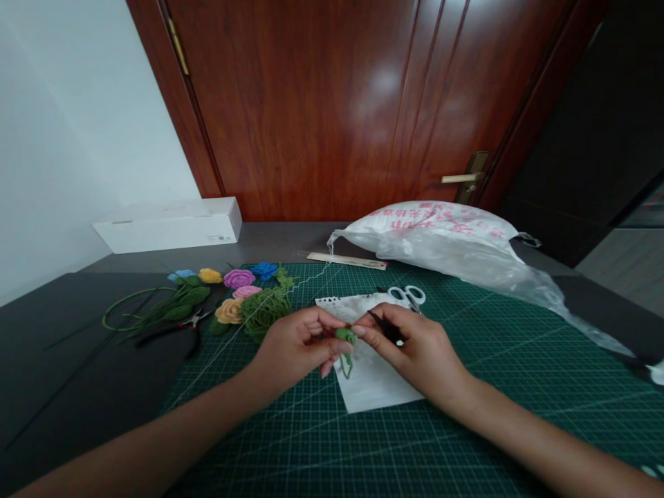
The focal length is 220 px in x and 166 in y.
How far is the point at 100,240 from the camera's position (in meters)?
0.574

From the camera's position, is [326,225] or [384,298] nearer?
[384,298]

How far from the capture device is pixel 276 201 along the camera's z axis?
31.93 inches

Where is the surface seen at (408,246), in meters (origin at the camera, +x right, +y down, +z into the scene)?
(0.123, -0.006, 0.368)

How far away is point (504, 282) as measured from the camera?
290 millimetres

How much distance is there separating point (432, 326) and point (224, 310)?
0.311 metres

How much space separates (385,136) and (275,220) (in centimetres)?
52.9

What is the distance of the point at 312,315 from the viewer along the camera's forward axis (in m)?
0.244

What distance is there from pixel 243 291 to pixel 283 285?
0.083 m

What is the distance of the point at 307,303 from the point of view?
421 mm

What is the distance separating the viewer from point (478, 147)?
0.706 meters

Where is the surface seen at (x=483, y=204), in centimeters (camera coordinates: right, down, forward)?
(52.1, -20.7, 80.2)

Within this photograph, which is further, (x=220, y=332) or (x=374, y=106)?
(x=374, y=106)

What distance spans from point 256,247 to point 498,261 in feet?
1.837

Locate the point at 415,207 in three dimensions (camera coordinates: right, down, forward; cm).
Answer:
(18.0, -11.9, 49.0)

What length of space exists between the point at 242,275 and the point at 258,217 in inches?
19.60

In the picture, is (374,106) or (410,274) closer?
(410,274)

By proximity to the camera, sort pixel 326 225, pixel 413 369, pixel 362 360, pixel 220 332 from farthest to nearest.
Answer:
pixel 326 225 → pixel 220 332 → pixel 362 360 → pixel 413 369

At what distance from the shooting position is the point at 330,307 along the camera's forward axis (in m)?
0.405

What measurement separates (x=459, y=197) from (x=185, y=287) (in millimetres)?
909

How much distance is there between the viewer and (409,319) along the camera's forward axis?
217 millimetres

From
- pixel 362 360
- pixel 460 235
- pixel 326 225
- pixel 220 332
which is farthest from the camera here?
pixel 326 225

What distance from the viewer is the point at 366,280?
1.622ft
